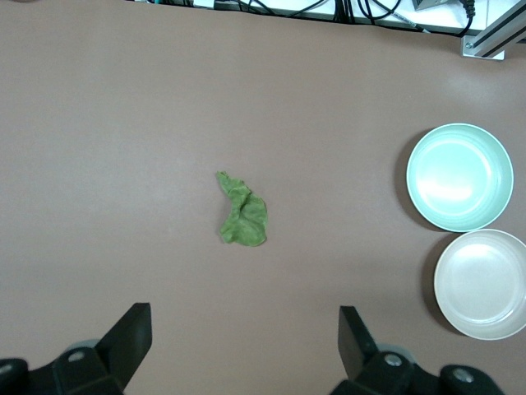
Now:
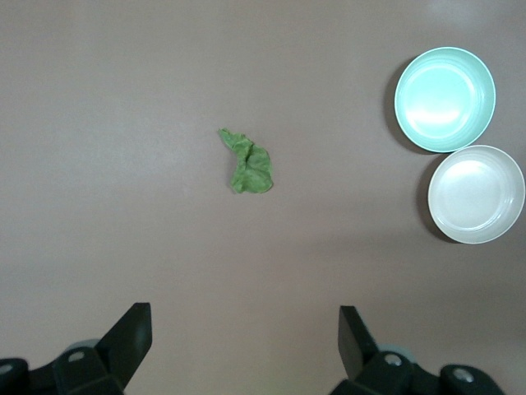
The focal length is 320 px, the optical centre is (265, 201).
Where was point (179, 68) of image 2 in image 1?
[187, 104]
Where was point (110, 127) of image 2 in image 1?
[103, 152]
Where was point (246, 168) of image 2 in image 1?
[240, 217]
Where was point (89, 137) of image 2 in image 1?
[78, 158]
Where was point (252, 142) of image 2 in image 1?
[250, 191]
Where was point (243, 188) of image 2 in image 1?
[233, 239]
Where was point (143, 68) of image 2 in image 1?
[150, 98]
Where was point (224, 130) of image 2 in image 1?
[223, 173]
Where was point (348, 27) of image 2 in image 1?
[366, 90]
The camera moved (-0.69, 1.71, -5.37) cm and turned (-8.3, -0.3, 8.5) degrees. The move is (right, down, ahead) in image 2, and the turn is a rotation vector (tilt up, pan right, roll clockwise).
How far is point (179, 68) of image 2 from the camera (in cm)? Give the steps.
Match in image 1: (187, 104)
Lens distortion: small
Without the rotation = (187, 104) rotated by (8.3, 0.3, -8.5) degrees = (167, 65)
Disparity in x = 167 - 179 = -12 px
Pixels from centre = 167 - 265 = -98 px
Depth = (focal length · move right - pixels from centre · move ahead) / disparity = (320 · (-0.69) - (-98) · (-5.37)) / (-12) = (-220.8 - 526.26) / (-12) = -747.06 / (-12) = 62.3 cm
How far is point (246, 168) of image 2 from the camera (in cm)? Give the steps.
Match in image 1: (240, 217)
Lens distortion: small
Without the rotation = (240, 217) rotated by (8.3, 0.3, -8.5) degrees = (241, 174)
Disparity in y = 174 - 168 = 6 px, too small to triangulate
Estimated depth ≈ 61.8 cm
